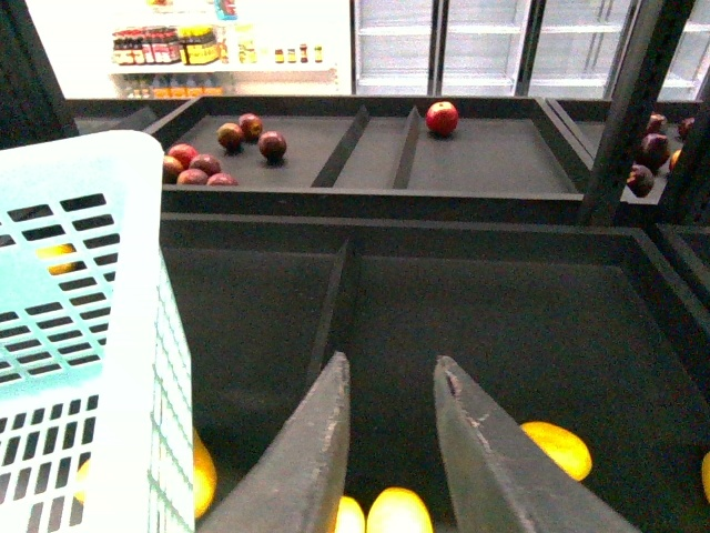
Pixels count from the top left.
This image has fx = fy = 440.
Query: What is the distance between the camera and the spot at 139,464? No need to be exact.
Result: Around 0.15 m
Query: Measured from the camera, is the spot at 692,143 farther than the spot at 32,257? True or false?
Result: True
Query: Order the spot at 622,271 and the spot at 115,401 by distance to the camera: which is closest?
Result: The spot at 115,401
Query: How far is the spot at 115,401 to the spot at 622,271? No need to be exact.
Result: Around 0.88 m
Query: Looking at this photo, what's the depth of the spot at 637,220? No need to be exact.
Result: Around 0.84 m
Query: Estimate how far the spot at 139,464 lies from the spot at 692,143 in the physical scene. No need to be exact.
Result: Around 0.93 m
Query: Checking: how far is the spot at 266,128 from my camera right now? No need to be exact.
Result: Around 1.44 m
